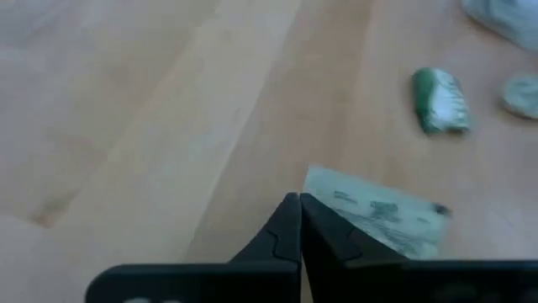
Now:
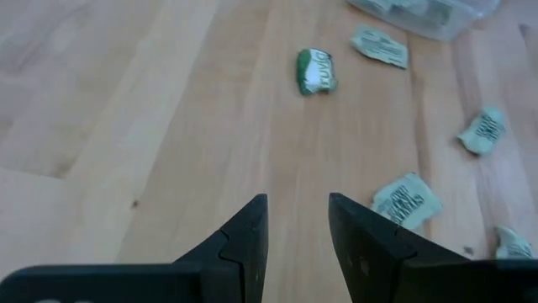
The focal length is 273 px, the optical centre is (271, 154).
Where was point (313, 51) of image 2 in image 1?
[438, 72]
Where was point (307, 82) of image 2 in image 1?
[433, 114]
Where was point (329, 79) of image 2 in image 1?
[465, 115]
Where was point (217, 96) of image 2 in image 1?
[303, 117]
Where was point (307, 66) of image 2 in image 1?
[431, 91]
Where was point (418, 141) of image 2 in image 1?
out of view
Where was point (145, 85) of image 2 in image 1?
[199, 87]
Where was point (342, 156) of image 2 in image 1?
[495, 240]
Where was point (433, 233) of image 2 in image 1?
out of view
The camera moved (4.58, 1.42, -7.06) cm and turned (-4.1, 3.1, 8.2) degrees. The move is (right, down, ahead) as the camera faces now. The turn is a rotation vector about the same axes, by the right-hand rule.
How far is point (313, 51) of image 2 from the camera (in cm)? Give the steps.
Match in image 1: (438, 72)
Lens distortion: small
With the camera's turn undone = (438, 72) rotated by (4.1, -3.1, -8.2) degrees = (408, 31)
Shift in x = 408 − 313 = 95 px
Pixels from centre = 408 − 271 = 137 px
Depth = (focal length × move right − pixels from centre × move ahead) ÷ shift = (273 × 4.58 − 137 × (-7.06)) ÷ 95 = (1250.34 − (-967.22)) ÷ 95 = 2217.56 ÷ 95 = 23.3 cm
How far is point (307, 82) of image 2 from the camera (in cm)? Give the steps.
Match in image 1: (433, 114)
Lens distortion: small
With the camera's turn undone = (433, 114) rotated by (4.1, -3.1, -8.2) degrees = (407, 74)
Shift in x = 407 − 307 = 100 px
Pixels from centre = 407 − 271 = 136 px
Depth = (focal length × move right − pixels from centre × move ahead) ÷ shift = (273 × 4.58 − 136 × (-7.06)) ÷ 100 = (1250.34 − (-960.16)) ÷ 100 = 2210.5 ÷ 100 = 22.1 cm
